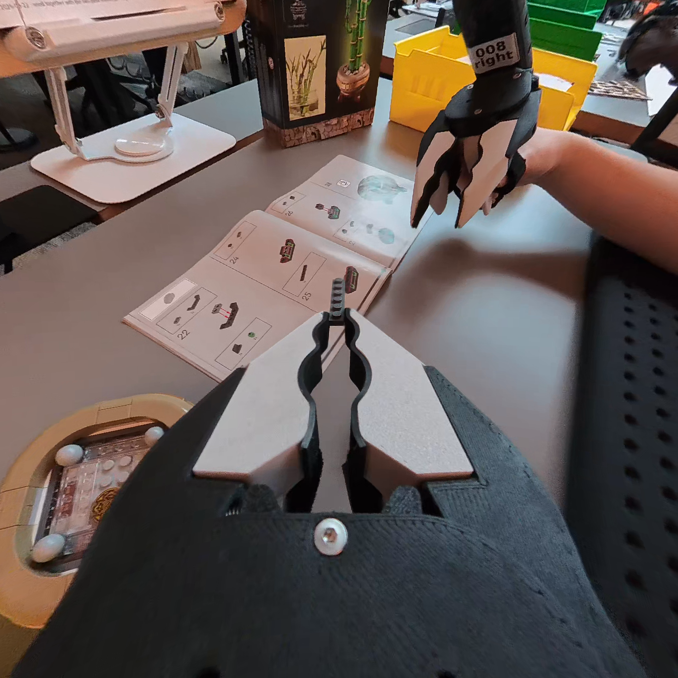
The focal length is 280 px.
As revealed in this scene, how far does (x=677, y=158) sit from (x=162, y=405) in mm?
819

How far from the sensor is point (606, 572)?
0.162m

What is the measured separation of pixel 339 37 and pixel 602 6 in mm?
1417

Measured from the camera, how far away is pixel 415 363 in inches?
3.81

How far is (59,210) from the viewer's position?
1.055 ft

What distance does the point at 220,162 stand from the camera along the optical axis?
404 millimetres

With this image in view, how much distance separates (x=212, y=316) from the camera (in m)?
0.260

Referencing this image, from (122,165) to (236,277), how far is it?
26.2 cm

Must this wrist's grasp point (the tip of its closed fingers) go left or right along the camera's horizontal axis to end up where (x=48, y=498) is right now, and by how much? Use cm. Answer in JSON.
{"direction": "left", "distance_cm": 14.2}

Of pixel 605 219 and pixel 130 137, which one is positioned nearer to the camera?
pixel 605 219

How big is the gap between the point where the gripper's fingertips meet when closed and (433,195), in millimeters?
209

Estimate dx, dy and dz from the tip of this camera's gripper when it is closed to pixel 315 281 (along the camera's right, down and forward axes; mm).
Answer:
(-23, -44, 134)

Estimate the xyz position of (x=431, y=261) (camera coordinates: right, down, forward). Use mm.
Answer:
(107, -89, 328)

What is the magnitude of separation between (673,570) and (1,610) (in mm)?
332

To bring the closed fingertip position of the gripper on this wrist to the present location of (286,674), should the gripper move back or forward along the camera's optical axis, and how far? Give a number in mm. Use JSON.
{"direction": "back", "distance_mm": 116}

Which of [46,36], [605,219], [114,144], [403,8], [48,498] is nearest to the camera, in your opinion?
[48,498]

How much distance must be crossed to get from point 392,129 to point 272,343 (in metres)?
0.494

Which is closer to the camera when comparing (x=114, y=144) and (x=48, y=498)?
(x=48, y=498)

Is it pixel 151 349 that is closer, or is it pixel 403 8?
pixel 151 349

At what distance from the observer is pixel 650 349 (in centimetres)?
25.5

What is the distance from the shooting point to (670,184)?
0.277 m

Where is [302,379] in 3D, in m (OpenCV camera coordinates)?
(-0.012, 0.013, 0.091)

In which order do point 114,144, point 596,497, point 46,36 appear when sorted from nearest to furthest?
point 596,497 → point 46,36 → point 114,144

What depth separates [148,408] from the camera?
159mm

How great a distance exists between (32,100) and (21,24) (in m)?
2.927

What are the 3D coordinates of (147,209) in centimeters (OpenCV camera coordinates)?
(-22.5, -15.2, 33.5)

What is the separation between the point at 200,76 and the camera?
2381mm
